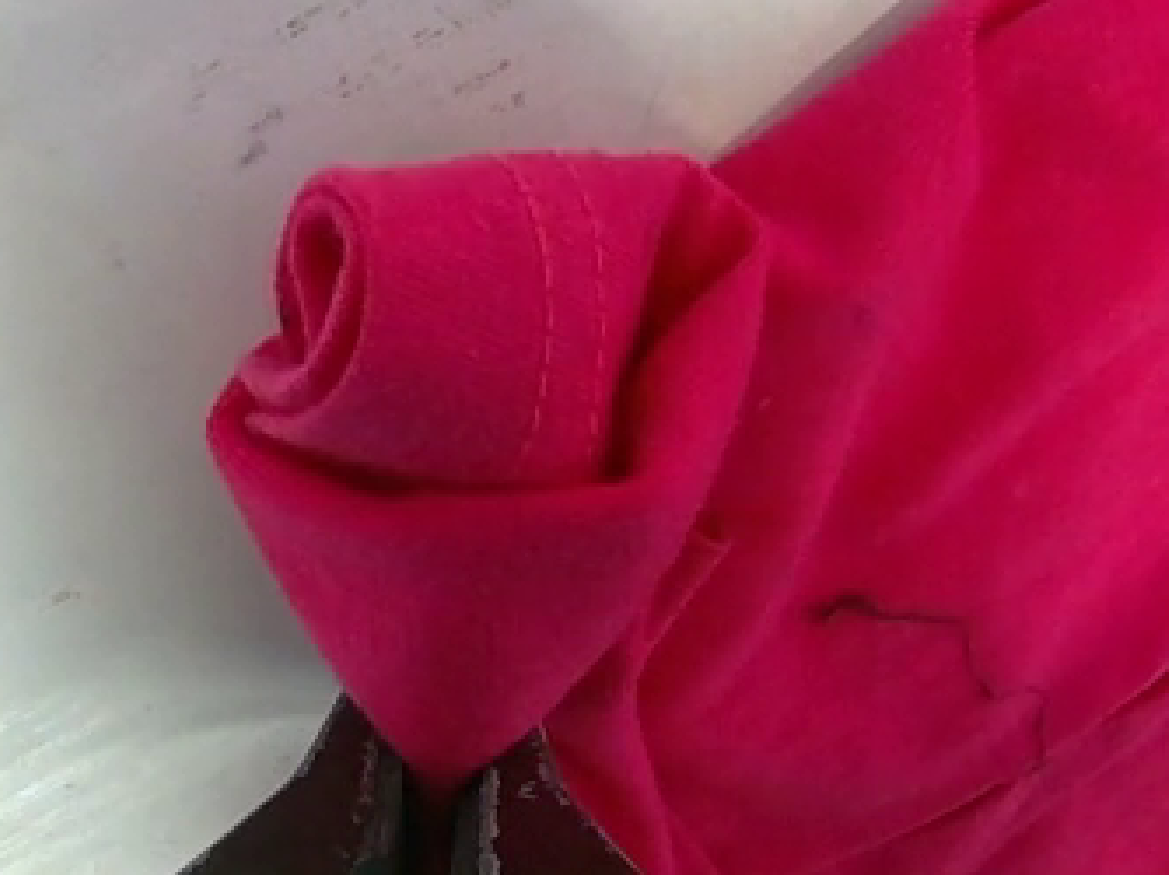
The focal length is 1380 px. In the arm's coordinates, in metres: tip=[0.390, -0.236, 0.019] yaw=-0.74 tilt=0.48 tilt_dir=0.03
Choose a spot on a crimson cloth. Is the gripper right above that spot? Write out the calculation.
Crimson cloth: pixel (1030, 516)
Where the gripper would land: (441, 677)
Offset right in the image ≈ 0.074 m
Offset up in the image ≈ 0.008 m
Image right, in the arm's axes = (cos(yaw), sin(yaw)) = (cos(-0.74), sin(-0.74)) = (0.738, -0.674)
Image up, in the arm's axes = (-sin(yaw), cos(yaw)) = (0.674, 0.738)
Move = offset right × image right + offset up × image up = 0.074 × (0.738, -0.674) + 0.008 × (0.674, 0.738) = (0.060, -0.044) m
New position = tip + move = (0.390, -0.236) + (0.060, -0.044) = (0.450, -0.280) m
Distance to move = √(0.060² + (-0.044)²) = 0.074 m
Lined up (within 0.02 m)? 0.074 ≥ 0.02, so no
